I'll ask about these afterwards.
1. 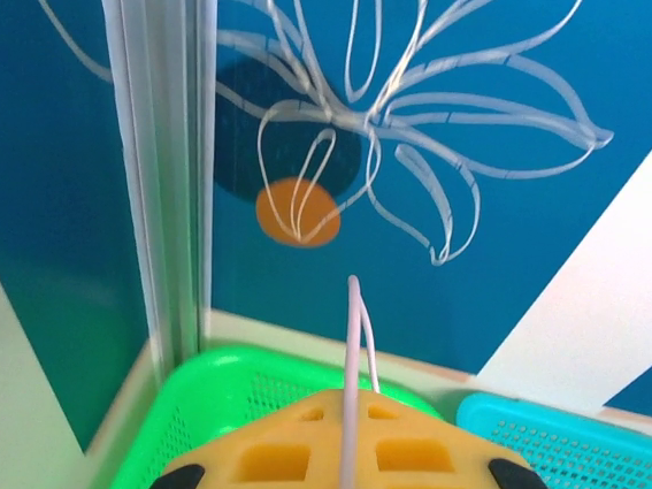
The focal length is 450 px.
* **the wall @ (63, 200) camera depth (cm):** 20.4
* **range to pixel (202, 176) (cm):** 30.0
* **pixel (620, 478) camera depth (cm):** 42.7
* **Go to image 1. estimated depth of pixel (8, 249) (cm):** 17.7
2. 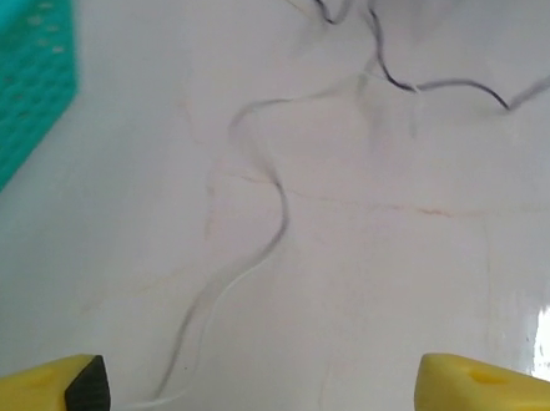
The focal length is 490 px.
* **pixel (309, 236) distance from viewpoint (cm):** 23.3
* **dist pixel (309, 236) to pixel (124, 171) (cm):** 10.1
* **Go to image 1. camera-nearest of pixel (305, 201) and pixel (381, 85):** pixel (381, 85)
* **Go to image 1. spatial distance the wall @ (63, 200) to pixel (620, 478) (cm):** 52.4
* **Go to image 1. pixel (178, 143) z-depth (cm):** 26.6
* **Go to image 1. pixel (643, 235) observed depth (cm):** 28.1
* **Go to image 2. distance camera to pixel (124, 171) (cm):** 24.9
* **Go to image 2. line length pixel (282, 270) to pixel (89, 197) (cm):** 10.3
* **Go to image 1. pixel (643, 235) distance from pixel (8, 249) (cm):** 34.3
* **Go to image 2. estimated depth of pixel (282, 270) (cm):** 22.4
